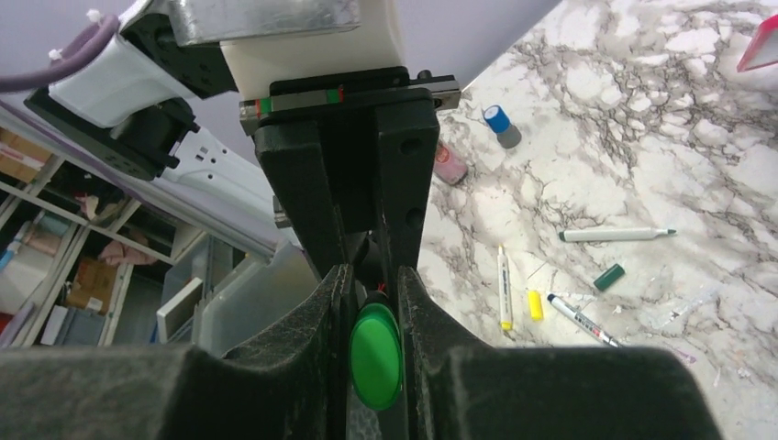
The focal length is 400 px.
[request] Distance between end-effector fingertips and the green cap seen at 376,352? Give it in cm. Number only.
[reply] 4.2
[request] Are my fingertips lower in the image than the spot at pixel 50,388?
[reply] no
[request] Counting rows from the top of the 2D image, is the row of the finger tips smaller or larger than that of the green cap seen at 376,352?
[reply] smaller
